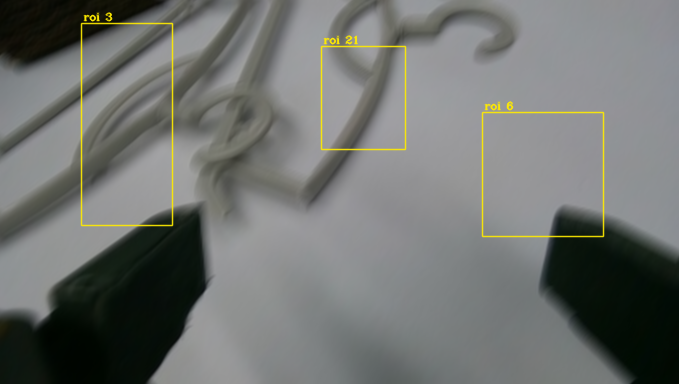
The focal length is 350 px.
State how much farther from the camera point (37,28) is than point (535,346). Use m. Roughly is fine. about 0.15 metres
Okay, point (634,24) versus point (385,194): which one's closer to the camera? point (385,194)
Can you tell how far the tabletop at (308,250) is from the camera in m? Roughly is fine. about 0.17 metres
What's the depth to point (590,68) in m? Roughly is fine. about 0.22 metres
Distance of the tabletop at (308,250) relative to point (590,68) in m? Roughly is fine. about 0.21 metres
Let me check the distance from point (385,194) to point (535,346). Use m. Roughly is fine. about 0.09 metres
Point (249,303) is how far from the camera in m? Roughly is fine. about 0.16 metres
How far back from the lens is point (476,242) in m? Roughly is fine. about 0.16 metres
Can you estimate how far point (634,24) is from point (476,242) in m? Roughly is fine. about 0.22 metres
